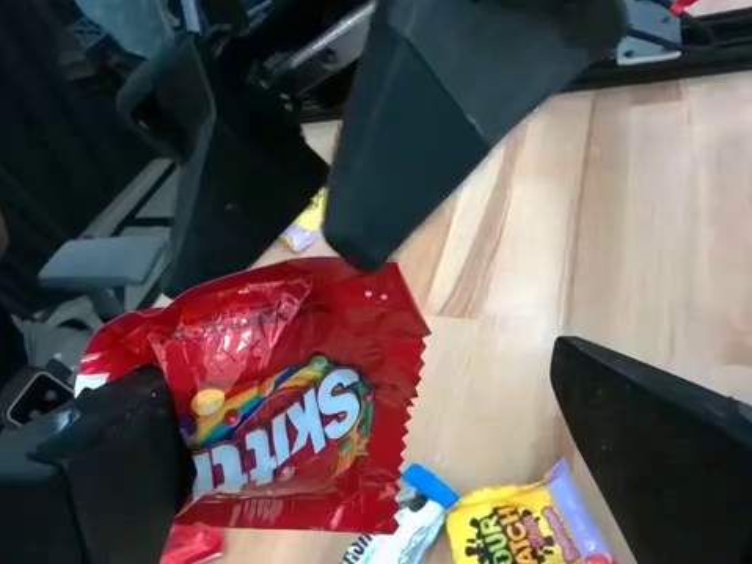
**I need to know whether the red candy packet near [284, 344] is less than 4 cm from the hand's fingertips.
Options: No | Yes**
Yes

